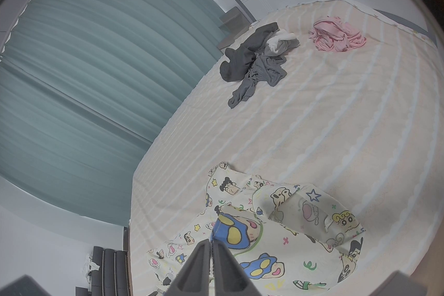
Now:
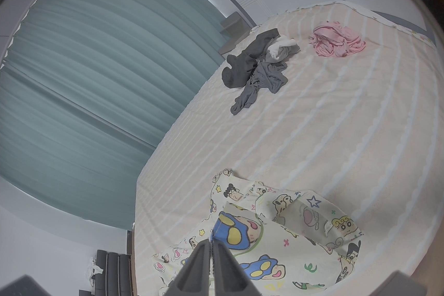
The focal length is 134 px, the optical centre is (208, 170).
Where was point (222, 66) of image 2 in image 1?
[220, 60]
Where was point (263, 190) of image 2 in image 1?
[260, 183]
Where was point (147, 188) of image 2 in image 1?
[143, 183]
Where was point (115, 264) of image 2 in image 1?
[112, 261]
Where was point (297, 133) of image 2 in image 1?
[296, 125]
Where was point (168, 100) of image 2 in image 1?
[165, 94]
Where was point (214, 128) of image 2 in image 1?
[211, 121]
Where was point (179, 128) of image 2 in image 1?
[176, 123]
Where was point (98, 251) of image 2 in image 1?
[95, 248]
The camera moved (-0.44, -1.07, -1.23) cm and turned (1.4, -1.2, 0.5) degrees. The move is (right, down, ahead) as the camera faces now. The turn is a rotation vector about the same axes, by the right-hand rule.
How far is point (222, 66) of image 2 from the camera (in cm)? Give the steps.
Match in image 1: (220, 60)
Lens distortion: too large to triangulate
Depth ≈ 92.0 cm
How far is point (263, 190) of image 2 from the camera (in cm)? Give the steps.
Match in image 1: (260, 183)
Lens distortion: small
Without the rotation = (260, 183) rotated by (-1.4, 1.2, -0.5) degrees = (264, 186)
Shift in y = 186 - 190 = -4 px, too small to triangulate
Depth ≈ 30.5 cm
